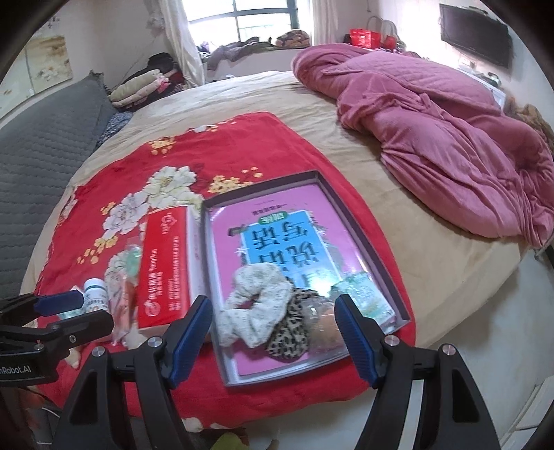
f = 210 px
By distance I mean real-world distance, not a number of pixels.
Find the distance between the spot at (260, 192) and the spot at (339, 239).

~166 mm.

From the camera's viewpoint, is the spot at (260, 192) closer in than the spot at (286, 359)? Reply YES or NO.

NO.

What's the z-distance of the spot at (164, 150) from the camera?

~563 mm.

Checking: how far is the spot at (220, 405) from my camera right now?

~195 mm.

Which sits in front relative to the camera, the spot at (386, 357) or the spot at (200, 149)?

The spot at (386, 357).

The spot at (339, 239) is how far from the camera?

~312 mm.

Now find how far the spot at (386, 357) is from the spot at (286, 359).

~178 mm.

